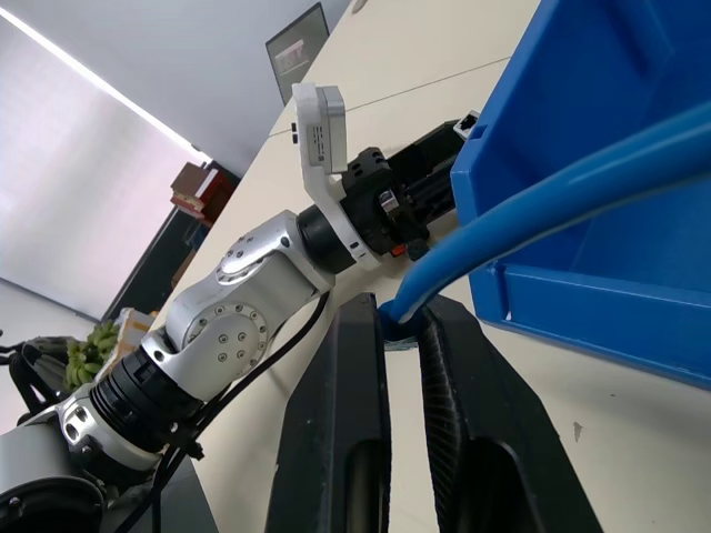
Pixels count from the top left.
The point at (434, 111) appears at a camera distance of 0.372 meters.
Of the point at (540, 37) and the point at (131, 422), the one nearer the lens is the point at (540, 37).
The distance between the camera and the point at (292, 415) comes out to 0.065 meters.
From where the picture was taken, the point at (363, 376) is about 0.067 meters away.
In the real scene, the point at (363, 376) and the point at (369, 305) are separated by 0.021 meters, point to point.
